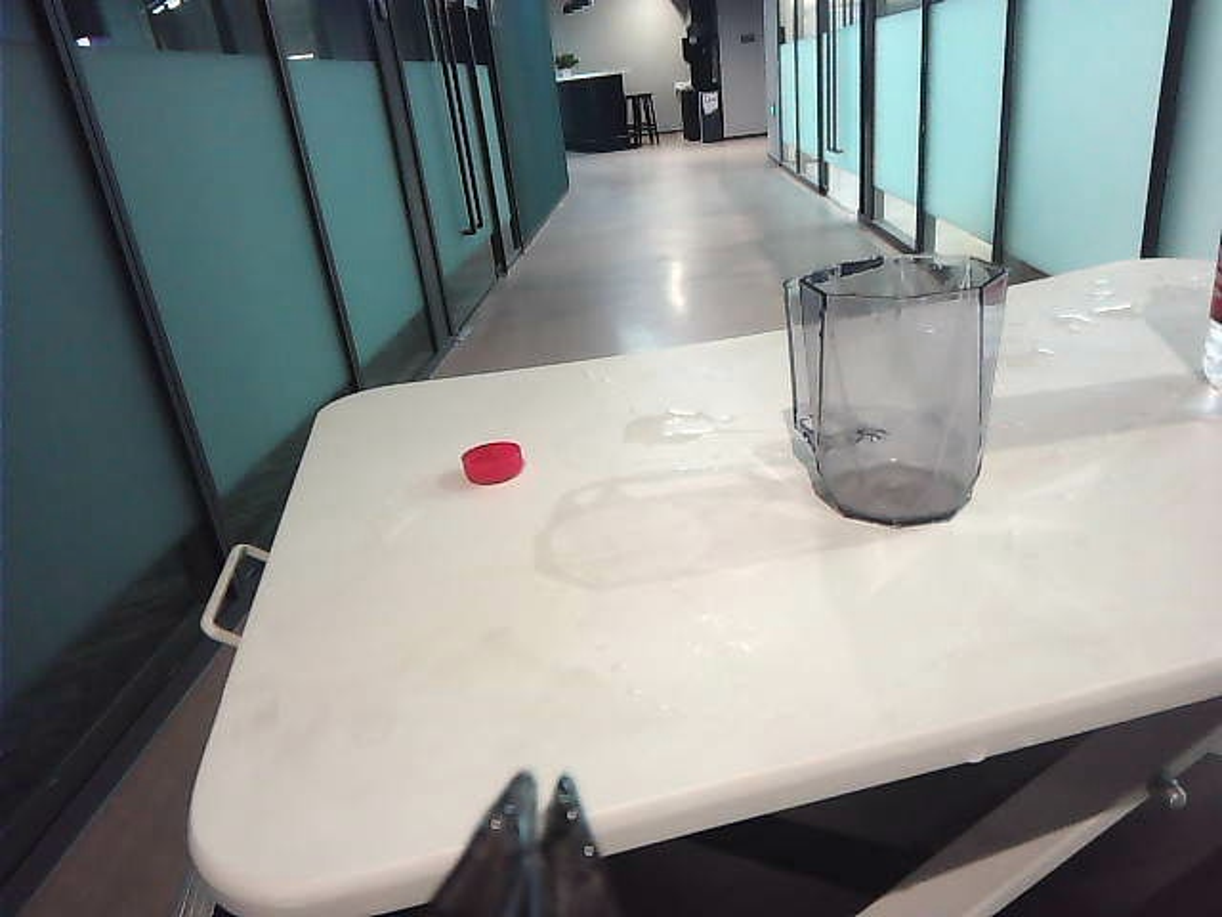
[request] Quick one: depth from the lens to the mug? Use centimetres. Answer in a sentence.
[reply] It's 35.0 cm away.
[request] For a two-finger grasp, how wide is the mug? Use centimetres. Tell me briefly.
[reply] 8.5 cm, roughly.
